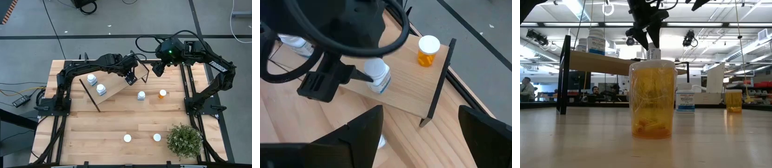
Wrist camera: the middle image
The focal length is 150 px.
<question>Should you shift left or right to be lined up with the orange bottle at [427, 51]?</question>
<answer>right</answer>
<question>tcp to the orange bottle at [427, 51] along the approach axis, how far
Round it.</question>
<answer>approximately 9 inches</answer>
